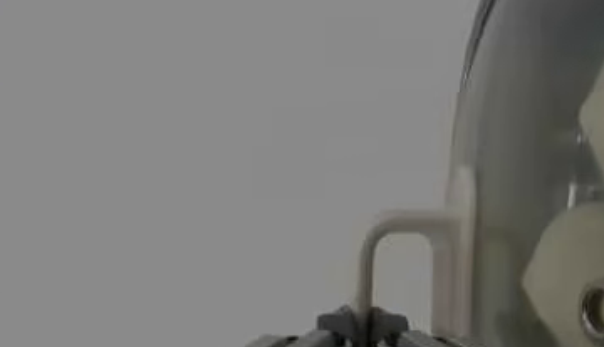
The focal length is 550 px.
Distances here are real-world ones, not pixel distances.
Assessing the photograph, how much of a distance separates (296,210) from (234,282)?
8.9 cm

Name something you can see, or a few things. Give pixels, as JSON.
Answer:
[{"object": "round glass lid", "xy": [527, 96]}]

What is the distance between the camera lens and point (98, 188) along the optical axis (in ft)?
1.714

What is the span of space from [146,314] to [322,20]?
0.320 m

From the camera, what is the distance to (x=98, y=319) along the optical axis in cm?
51.9

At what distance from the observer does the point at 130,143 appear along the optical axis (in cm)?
52.3

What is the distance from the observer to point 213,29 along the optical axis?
0.522 m

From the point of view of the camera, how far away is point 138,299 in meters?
0.519

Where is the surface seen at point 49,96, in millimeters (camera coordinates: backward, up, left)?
(-525, 71, 234)

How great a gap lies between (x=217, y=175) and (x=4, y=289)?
225mm

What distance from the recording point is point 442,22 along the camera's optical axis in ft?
1.703

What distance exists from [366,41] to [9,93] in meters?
0.336

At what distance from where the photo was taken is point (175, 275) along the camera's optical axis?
520mm

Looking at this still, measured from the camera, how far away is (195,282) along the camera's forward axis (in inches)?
20.44

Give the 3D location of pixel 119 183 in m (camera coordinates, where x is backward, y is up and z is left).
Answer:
(-0.522, -0.010, 0.169)
